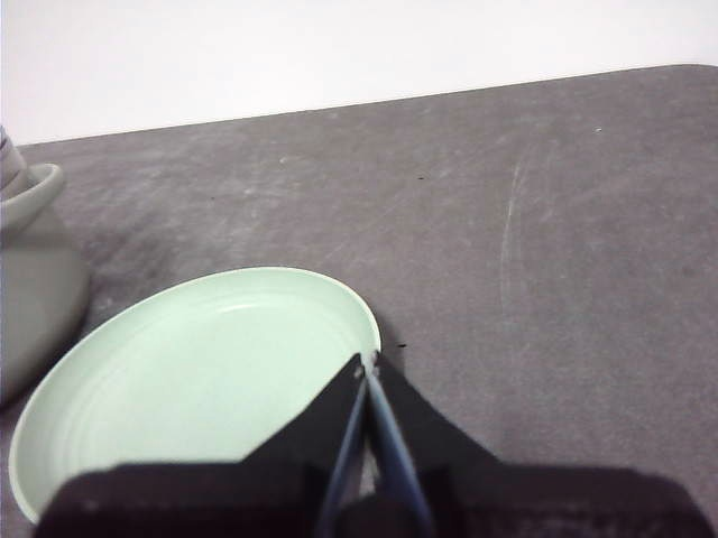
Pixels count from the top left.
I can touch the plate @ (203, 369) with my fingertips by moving 10 cm left, 10 cm down and 16 cm forward.
